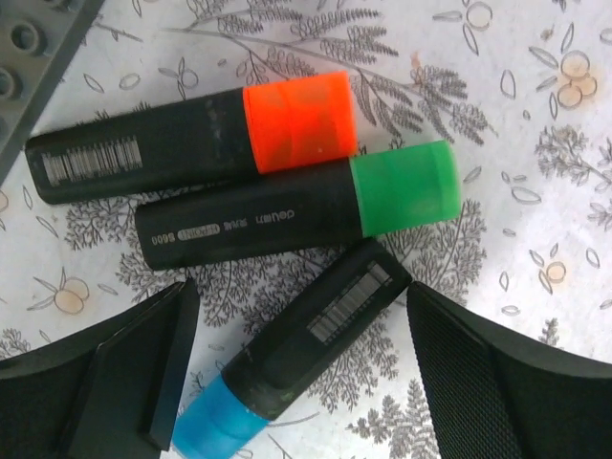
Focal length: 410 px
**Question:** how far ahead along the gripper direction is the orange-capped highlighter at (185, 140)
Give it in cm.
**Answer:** Projected onto the approach axis, the distance from the fingertips to the orange-capped highlighter at (185, 140) comes to 2.2 cm.

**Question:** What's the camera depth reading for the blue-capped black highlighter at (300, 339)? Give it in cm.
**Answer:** The scene depth at the blue-capped black highlighter at (300, 339) is 14.0 cm.

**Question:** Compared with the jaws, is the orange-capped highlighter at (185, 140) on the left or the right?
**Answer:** Aligning the TCP with the orange-capped highlighter at (185, 140) requires a shift to the left.

